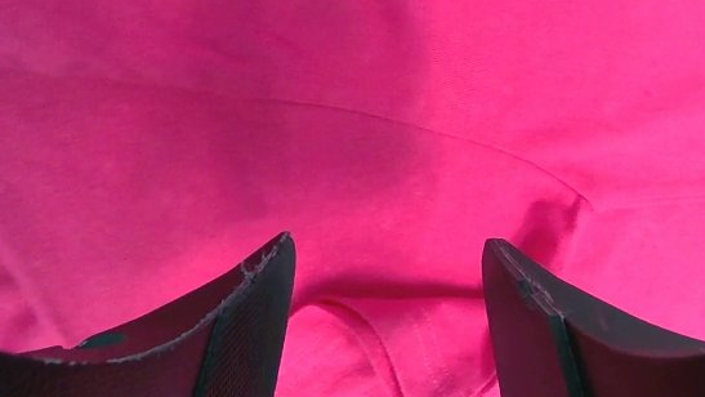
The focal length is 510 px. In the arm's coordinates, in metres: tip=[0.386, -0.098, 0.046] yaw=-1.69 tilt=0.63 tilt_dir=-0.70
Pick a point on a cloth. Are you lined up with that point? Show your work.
Cloth: at (397, 70)
Spot straight below the gripper: (364, 212)
Gap right in the picture: about 0.011 m
Gap up in the picture: about 0.048 m
Picture right, in the arm's axes = (cos(yaw), sin(yaw)) = (cos(-1.69), sin(-1.69)) = (-0.119, -0.993)
Picture up, in the arm's axes = (-sin(yaw), cos(yaw)) = (0.993, -0.119)
Move = gap right * picture right + gap up * picture up = 0.011 * (-0.119, -0.993) + 0.048 * (0.993, -0.119) = (0.046, -0.017) m
New position = tip + move = (0.386, -0.098) + (0.046, -0.017) = (0.432, -0.115) m
Distance to move = sqrt(0.046^2 + (-0.017)^2) = 0.049 m
Lined up (within 0.02 m)? 0.049 >= 0.02, so no
